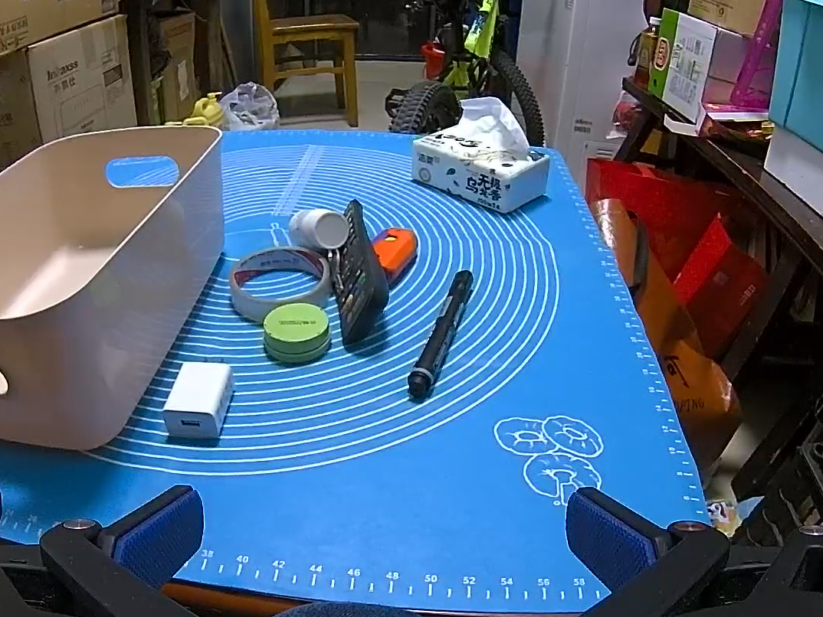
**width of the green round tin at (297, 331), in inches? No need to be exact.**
2

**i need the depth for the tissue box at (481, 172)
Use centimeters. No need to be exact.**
60

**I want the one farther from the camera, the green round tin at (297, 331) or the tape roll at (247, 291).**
tape roll

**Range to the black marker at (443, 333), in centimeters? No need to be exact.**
42

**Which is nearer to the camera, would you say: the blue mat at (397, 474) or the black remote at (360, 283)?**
blue mat

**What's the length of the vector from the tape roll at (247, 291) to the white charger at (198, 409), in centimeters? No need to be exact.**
17

